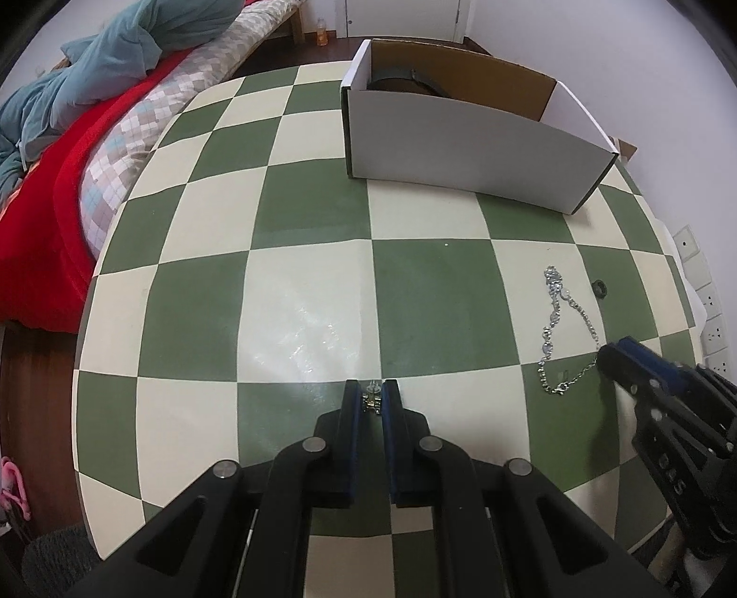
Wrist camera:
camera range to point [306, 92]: 9.9 inches
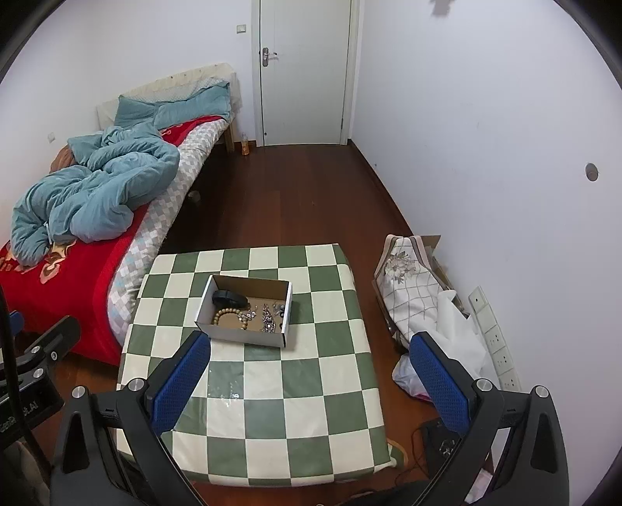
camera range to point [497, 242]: 25.6 inches
